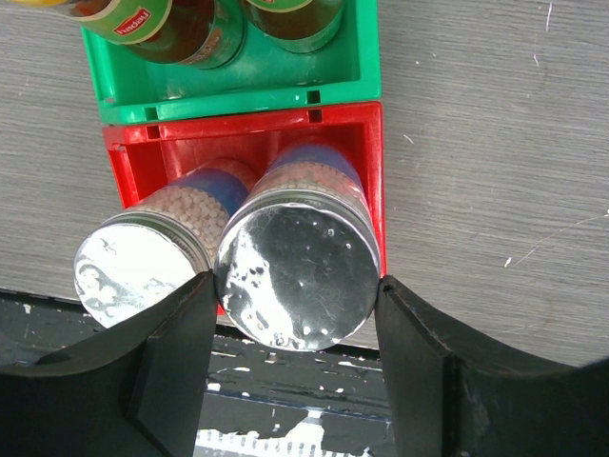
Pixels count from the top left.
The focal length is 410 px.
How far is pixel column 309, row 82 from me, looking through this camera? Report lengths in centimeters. Close to 28.3 cm.
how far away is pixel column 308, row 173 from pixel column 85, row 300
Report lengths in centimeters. Best guess: 11.0 cm.
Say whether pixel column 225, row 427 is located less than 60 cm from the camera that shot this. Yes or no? yes
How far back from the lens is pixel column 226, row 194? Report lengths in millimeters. The depth is 232 mm.
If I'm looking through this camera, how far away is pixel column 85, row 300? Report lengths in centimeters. Around 17.6 cm.
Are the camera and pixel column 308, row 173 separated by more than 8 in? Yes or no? no
